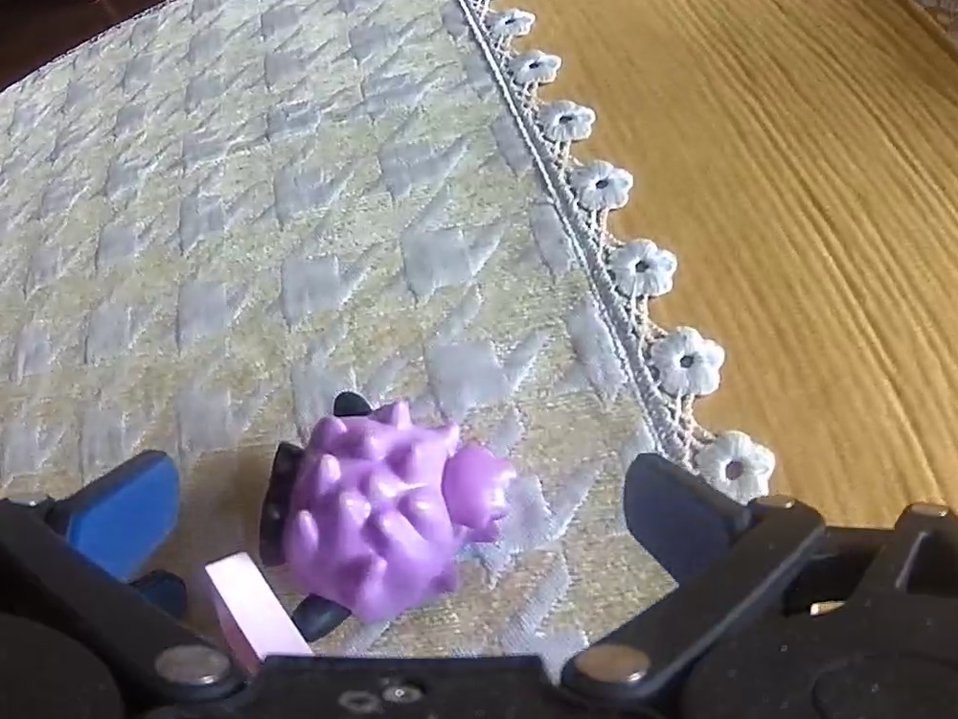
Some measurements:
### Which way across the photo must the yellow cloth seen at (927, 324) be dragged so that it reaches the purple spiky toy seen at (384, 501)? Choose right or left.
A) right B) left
B) left

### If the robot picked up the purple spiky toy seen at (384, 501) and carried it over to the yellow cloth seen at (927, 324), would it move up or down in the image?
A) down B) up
B) up

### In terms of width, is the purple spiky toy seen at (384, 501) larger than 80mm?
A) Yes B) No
B) No

